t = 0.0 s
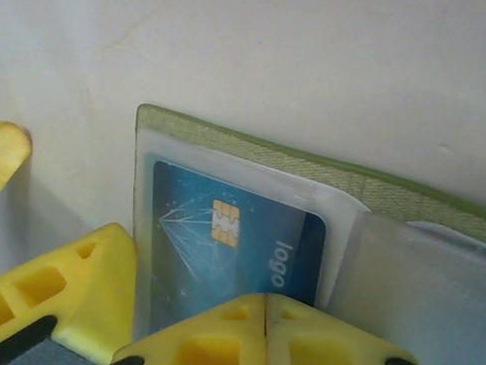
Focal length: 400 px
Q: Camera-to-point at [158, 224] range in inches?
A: ~5.0 in.
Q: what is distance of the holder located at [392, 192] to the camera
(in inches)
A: ~3.1 in.
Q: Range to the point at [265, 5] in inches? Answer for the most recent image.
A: ~3.5 in.
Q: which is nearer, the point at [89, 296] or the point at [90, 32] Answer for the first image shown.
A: The point at [89, 296].
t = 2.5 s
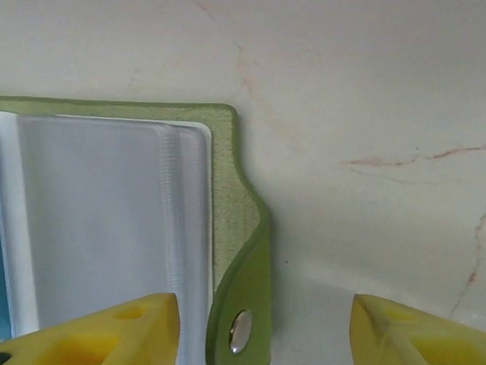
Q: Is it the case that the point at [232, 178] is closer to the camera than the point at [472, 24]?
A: No.
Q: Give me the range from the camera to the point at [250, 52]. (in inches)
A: ~4.4 in.
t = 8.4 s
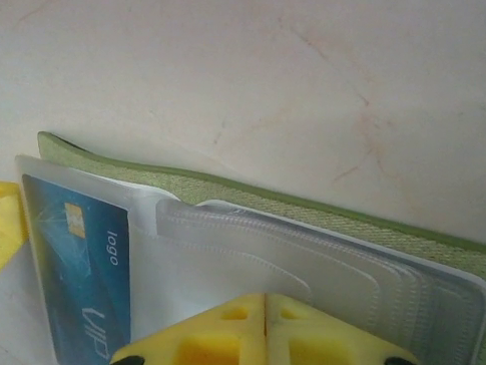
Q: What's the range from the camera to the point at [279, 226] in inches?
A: ~3.6 in.
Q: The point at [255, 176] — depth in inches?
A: ~3.8 in.
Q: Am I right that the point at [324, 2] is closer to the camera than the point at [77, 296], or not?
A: Yes.
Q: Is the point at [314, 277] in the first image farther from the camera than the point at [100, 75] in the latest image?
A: No.
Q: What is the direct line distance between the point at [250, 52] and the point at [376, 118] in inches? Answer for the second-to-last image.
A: ~1.6 in.
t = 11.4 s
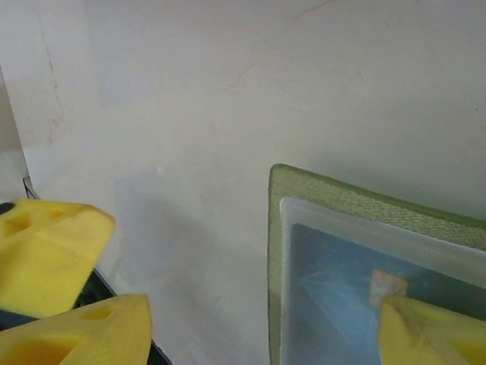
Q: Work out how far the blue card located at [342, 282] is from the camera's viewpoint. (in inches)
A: ~4.1 in.
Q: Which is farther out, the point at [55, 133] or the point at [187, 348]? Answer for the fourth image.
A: The point at [55, 133].
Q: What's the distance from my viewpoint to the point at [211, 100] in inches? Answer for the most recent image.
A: ~6.1 in.
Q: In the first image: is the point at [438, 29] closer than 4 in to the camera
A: Yes.
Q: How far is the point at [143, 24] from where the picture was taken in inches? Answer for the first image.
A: ~4.5 in.
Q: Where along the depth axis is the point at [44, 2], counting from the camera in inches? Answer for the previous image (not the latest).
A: ~5.0 in.
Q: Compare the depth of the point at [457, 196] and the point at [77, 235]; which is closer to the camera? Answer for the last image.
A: The point at [457, 196].
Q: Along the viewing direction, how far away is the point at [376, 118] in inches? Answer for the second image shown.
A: ~4.0 in.
